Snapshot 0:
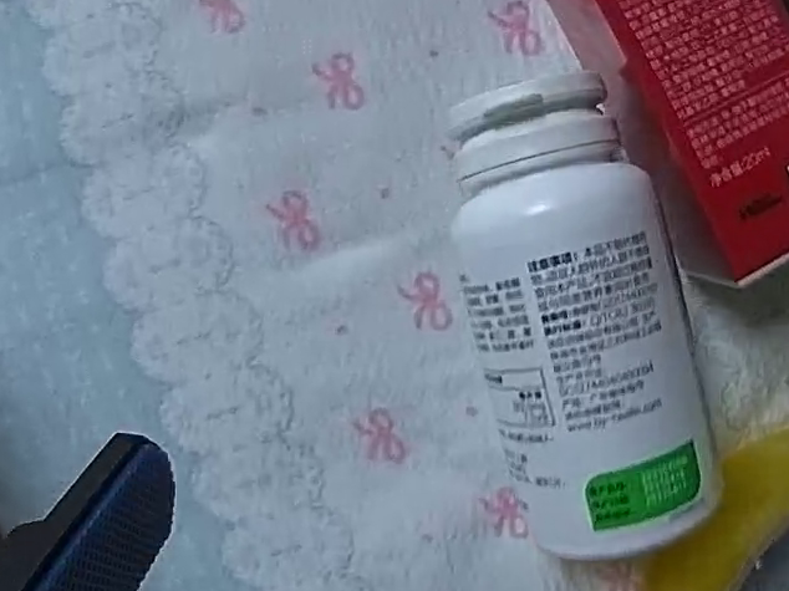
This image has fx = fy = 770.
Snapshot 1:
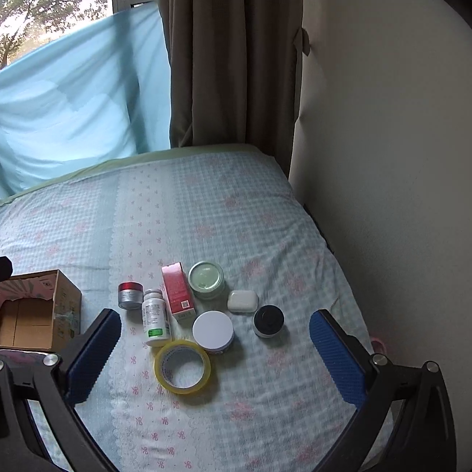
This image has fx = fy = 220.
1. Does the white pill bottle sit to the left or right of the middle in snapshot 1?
left
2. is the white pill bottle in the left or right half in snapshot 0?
right
